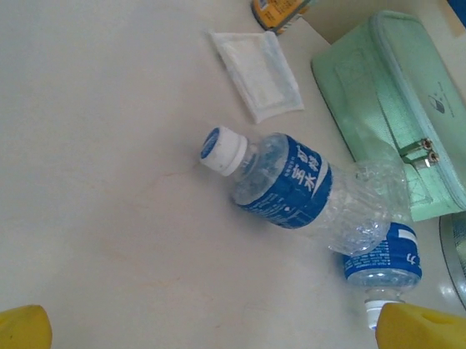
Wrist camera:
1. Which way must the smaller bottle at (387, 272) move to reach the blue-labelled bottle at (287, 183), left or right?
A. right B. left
B
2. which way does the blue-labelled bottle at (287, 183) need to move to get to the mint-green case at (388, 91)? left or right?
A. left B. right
B
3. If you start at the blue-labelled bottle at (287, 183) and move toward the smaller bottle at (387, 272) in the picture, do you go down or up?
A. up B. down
B
